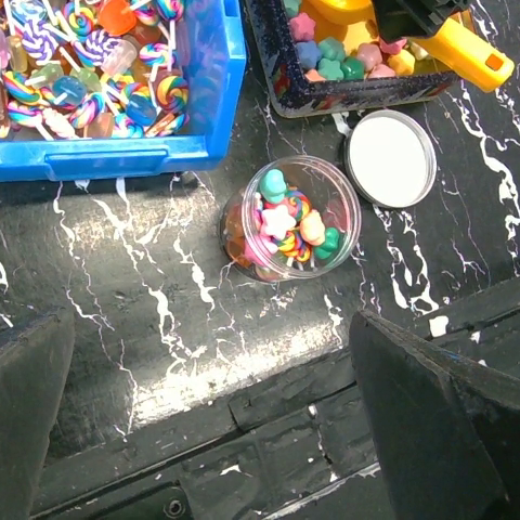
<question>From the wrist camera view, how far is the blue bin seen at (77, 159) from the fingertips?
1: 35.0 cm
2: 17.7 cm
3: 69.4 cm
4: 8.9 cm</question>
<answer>2</answer>
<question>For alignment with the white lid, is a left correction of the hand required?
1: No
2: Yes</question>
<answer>1</answer>
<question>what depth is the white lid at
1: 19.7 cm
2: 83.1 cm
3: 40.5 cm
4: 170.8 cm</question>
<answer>3</answer>
